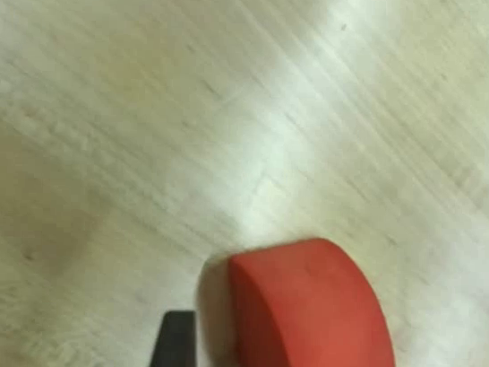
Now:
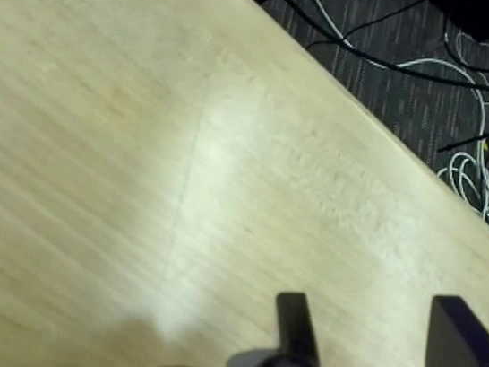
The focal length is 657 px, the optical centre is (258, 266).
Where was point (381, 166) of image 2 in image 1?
out of view
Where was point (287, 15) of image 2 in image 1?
out of view
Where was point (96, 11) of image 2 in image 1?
out of view
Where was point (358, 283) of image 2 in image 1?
out of view
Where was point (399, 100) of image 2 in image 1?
out of view
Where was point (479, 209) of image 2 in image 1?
out of view
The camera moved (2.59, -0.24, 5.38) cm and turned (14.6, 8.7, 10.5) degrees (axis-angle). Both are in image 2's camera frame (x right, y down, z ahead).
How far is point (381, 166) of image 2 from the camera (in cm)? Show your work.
In image 1: out of view, so can't triangulate
Depth by eye ≈ 25.3 cm
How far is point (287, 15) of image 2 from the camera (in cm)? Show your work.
In image 1: out of view, so can't triangulate
Depth by eye ≈ 167.8 cm
